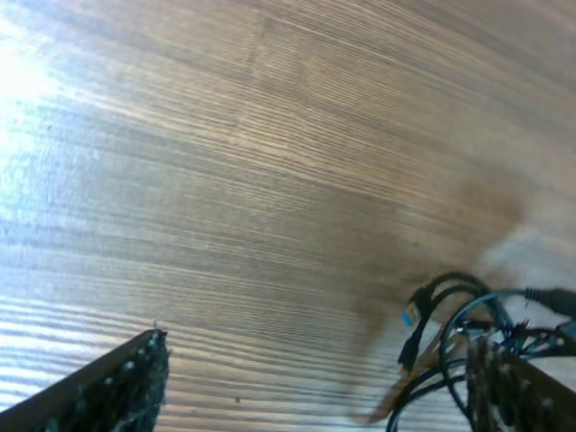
**Question:** Find the distance between pixel column 222, row 287 and the camera.
**Answer:** ~27.7 centimetres

**Question:** How far into the scene is pixel column 270, row 30, counting from the camera?
**Answer:** ~27.7 centimetres

**Question:** Find out if pixel column 205, row 83 is farther than 10 centimetres from the camera
Reply YES or NO.
**Answer:** YES

**Question:** Which sits in front relative to the camera, pixel column 246, row 402 or pixel column 25, row 213?
**Answer:** pixel column 25, row 213

**Question:** Camera-to-pixel column 173, row 148 range?
**Answer:** ~26.5 centimetres

**Question:** How far away does pixel column 15, row 215 sit from the point where this was shot?
**Answer:** ~24.5 centimetres

**Question:** In the actual world, pixel column 246, row 402 is how far from pixel column 270, row 30?
**Answer:** ~26.8 centimetres

